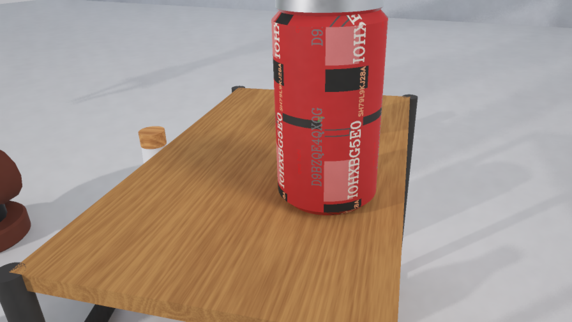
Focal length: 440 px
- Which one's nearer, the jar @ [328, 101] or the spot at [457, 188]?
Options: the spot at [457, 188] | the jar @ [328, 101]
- the jar @ [328, 101]
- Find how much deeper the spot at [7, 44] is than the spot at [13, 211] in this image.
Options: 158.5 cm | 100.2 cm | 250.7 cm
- 158.5 cm
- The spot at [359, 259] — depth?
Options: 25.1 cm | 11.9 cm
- 25.1 cm
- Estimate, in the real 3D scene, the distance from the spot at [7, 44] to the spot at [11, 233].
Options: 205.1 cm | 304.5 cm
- 205.1 cm
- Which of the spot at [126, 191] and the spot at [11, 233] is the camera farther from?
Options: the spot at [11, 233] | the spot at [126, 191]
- the spot at [11, 233]
